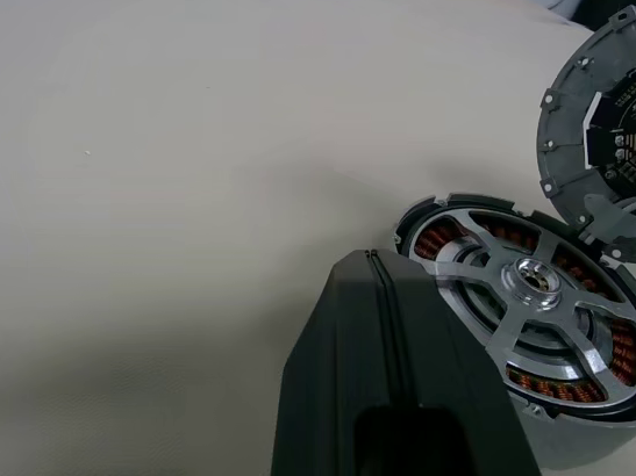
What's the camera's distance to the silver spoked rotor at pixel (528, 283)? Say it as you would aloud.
One hundred thirty-two millimetres.
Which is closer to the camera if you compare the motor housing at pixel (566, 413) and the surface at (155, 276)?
The motor housing at pixel (566, 413).
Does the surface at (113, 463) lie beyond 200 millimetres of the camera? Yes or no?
No.
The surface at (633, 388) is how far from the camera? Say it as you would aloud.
One hundred eighteen millimetres.
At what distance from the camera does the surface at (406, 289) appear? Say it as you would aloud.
Seventy-four millimetres.
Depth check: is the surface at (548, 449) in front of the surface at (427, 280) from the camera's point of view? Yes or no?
No.
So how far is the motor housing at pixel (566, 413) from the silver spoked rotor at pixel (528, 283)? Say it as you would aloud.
Thirty-seven millimetres.
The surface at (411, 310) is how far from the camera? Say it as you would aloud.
Seventy millimetres.
